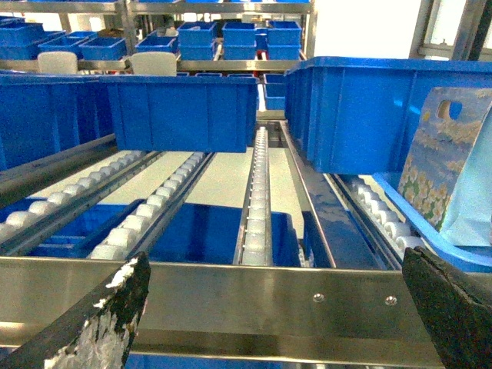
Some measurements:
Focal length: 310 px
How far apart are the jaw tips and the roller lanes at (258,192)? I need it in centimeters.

38.6

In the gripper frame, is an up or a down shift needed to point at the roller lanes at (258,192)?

down

